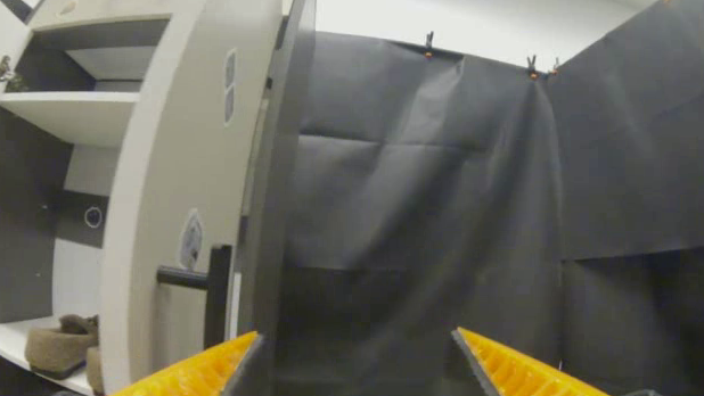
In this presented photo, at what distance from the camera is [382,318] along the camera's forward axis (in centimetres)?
86.2

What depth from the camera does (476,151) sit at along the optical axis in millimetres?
954

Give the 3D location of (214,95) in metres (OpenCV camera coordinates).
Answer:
(-0.093, -0.079, 0.227)

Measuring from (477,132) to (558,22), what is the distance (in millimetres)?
976

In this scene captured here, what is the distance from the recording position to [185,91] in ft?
0.570

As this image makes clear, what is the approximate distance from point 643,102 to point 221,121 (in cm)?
88.8

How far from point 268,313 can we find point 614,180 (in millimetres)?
824

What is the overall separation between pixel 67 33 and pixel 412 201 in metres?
0.872

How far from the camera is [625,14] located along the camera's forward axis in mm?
1409

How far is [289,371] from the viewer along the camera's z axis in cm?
82.6

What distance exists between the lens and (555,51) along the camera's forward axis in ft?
3.495

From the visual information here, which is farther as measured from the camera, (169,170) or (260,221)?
(260,221)

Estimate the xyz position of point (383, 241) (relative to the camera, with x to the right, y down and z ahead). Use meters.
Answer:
(0.077, 0.122, 0.884)

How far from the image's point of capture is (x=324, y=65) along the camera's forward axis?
971 mm

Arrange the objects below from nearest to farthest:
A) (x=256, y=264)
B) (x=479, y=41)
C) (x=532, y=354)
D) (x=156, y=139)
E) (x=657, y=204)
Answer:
(x=156, y=139)
(x=256, y=264)
(x=657, y=204)
(x=532, y=354)
(x=479, y=41)

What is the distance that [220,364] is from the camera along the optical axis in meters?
0.116

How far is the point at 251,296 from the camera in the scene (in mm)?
370

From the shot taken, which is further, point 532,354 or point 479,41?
point 479,41

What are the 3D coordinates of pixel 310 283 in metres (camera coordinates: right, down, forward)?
(-0.100, 0.236, 0.856)

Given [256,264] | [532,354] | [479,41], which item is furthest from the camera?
[479,41]

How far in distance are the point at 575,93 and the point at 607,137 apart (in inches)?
7.91

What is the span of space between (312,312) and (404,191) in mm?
409
